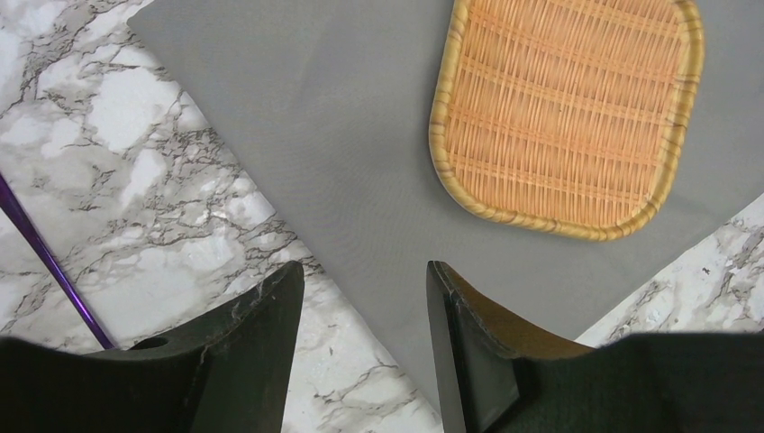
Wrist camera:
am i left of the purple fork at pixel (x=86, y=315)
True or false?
False
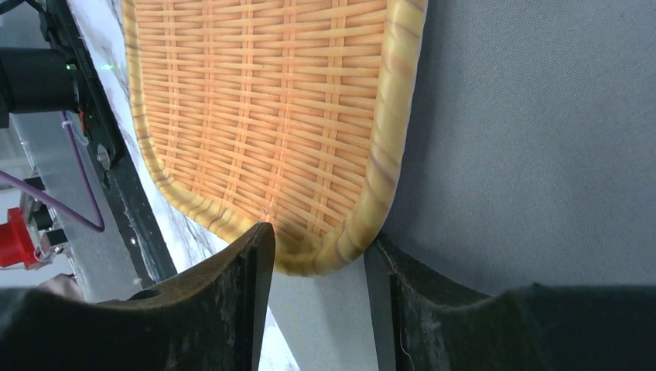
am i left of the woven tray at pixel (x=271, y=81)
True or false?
False
